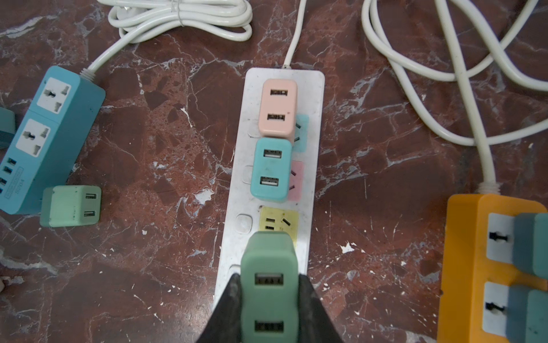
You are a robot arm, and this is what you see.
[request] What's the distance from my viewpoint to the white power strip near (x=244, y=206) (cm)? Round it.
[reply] 18
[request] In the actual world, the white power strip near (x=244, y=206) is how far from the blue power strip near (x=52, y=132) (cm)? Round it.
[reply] 23
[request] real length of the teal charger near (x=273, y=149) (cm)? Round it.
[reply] 4
